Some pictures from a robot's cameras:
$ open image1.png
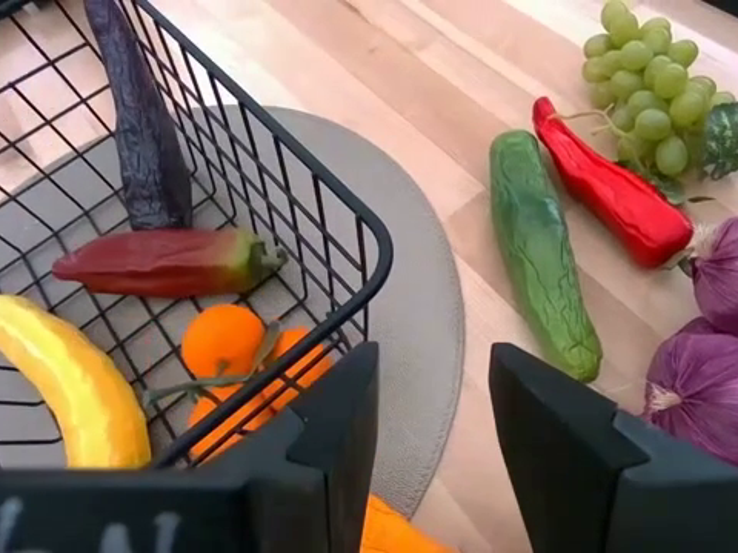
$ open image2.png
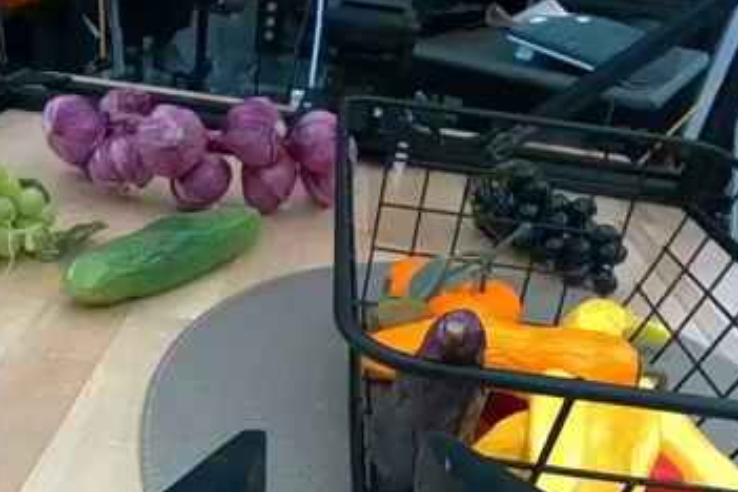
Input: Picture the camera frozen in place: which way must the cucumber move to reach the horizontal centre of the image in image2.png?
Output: Right
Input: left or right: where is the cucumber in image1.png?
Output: Right
